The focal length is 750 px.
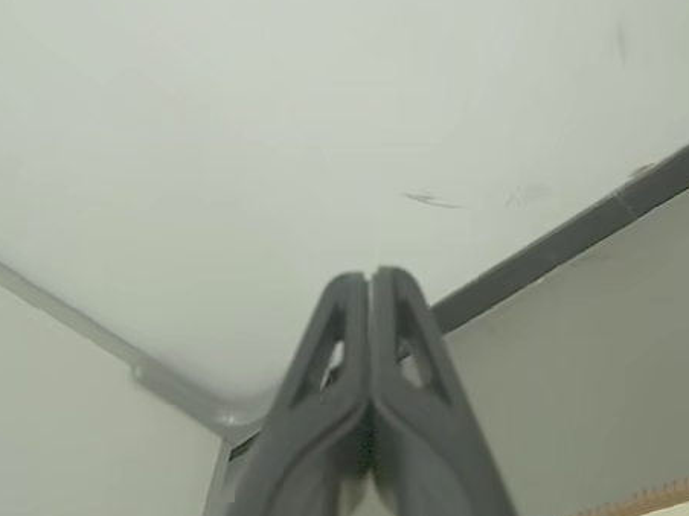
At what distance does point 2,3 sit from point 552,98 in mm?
580

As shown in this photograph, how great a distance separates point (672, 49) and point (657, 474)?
405 millimetres

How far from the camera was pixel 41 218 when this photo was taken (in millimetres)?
963

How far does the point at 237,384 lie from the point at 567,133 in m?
0.612

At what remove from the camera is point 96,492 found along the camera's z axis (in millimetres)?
945

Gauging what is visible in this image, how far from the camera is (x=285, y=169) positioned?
2.885 feet

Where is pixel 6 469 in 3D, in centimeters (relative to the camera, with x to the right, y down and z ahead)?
(-40.0, 25.1, 88.0)

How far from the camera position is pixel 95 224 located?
3.155 ft

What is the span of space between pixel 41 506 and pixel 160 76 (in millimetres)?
522

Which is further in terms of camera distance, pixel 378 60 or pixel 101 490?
pixel 101 490

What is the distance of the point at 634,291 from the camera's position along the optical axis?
2.638 ft

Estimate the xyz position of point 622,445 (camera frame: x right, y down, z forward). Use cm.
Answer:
(25.7, 17.4, 70.3)

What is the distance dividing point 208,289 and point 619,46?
0.585 meters

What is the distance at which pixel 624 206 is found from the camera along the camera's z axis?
2.825ft

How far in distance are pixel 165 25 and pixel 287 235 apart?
292 millimetres

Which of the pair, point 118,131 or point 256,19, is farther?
point 118,131

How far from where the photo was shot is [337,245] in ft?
3.109

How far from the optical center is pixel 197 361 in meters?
1.117

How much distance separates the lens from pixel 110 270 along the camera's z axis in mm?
1010

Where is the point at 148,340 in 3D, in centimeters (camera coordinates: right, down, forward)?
(-28.7, 12.1, 109.4)

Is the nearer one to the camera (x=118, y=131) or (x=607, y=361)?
(x=607, y=361)
